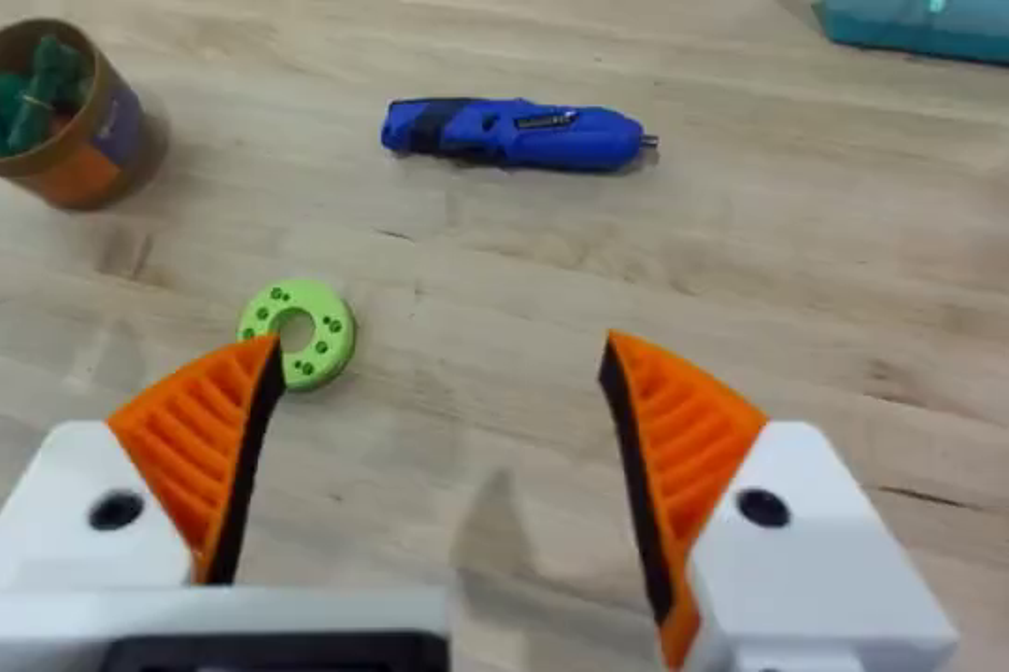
> what length is the blue screwdriver
Reply in plain English.
The estimate for the length of the blue screwdriver is 8.6 inches.
> What's the minimum gripper opening that fits around the blue screwdriver? Reply in plain English.
Edge to edge, the blue screwdriver spans 2.0 inches.
> What is the true 3D distance from the bucket at (81, 167) to the blue screwdriver at (516, 131)? Reply in plain English.
The blue screwdriver at (516, 131) lies at a distance from the bucket at (81, 167) of about 14.1 inches.
